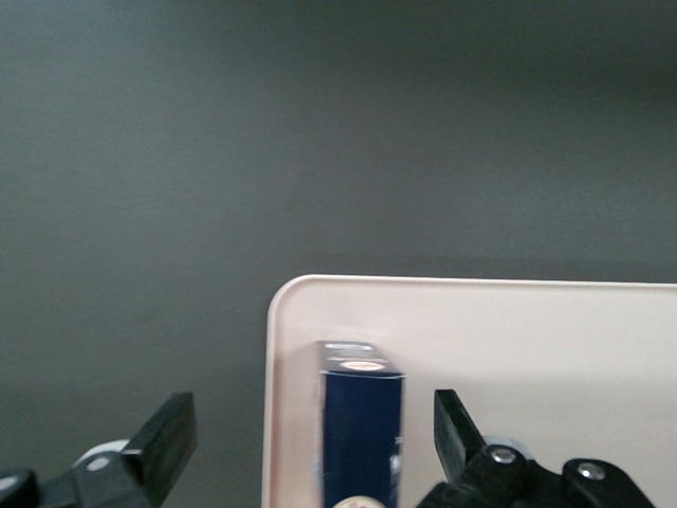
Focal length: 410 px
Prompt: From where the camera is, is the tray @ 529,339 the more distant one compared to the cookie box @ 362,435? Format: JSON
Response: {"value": true}

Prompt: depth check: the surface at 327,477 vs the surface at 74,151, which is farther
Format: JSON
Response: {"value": "surface at 74,151"}

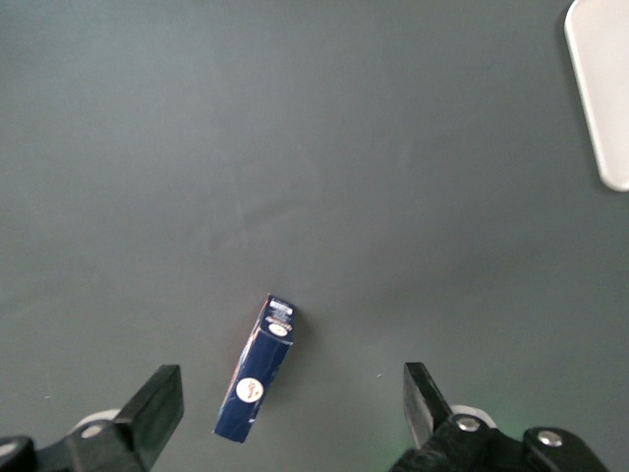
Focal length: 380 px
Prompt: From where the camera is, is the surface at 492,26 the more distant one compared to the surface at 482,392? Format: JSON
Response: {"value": false}

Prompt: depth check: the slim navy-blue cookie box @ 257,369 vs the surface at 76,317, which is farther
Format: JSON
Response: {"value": "surface at 76,317"}

